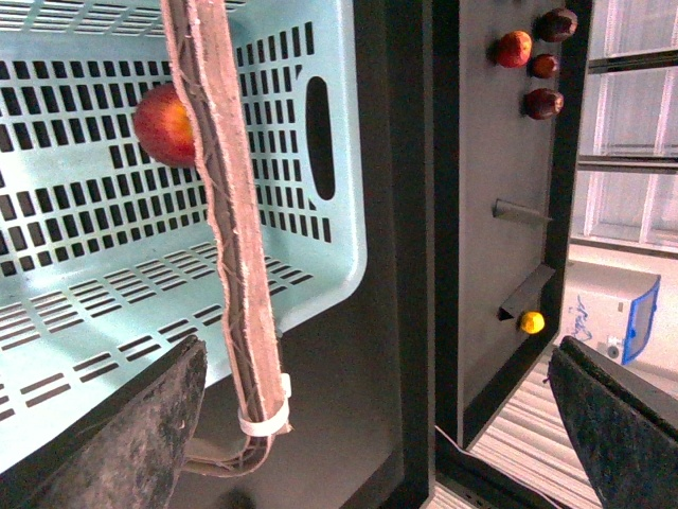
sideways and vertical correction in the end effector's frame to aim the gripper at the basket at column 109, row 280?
You'd move 221 mm to the left and 143 mm down.

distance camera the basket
I'd estimate 390 mm.

